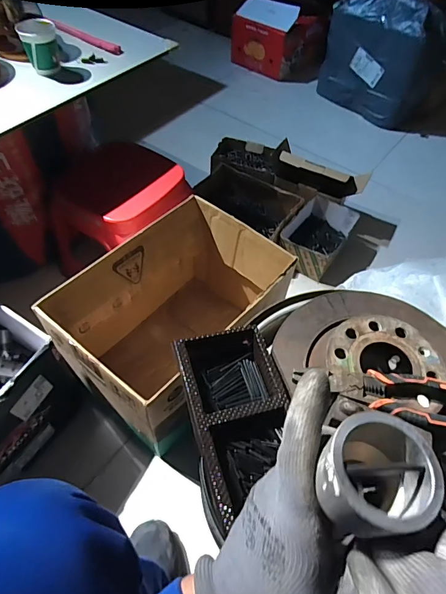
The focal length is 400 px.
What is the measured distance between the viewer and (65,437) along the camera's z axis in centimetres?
76.1

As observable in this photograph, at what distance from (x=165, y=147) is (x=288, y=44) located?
25.35 inches

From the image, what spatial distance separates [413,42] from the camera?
1.22 meters

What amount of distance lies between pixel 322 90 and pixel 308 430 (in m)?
1.58

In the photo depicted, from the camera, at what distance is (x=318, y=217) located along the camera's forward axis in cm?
112.8

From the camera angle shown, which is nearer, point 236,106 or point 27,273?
point 27,273

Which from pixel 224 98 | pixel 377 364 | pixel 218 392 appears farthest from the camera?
pixel 224 98

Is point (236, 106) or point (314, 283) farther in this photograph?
point (236, 106)

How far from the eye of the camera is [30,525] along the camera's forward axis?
284mm

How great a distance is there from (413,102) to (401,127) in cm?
8.7

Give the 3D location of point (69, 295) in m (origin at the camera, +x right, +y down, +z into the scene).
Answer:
(-0.258, -0.002, 0.664)

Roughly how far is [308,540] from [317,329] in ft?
1.26

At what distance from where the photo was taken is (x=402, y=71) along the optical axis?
4.225 ft

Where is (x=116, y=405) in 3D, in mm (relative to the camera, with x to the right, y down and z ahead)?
(-184, 186, 682)

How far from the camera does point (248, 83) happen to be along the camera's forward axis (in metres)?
1.47

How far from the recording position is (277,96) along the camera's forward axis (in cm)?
151.0

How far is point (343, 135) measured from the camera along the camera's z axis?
155.7cm

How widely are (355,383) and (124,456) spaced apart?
515 millimetres

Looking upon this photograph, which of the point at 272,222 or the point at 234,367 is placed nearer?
the point at 234,367

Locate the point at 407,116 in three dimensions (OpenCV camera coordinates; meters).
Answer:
(0.653, -0.636, 1.391)

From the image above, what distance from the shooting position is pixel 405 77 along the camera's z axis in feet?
4.25

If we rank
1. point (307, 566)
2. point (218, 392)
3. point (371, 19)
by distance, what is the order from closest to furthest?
point (307, 566)
point (218, 392)
point (371, 19)

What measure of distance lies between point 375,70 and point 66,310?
1.29 metres
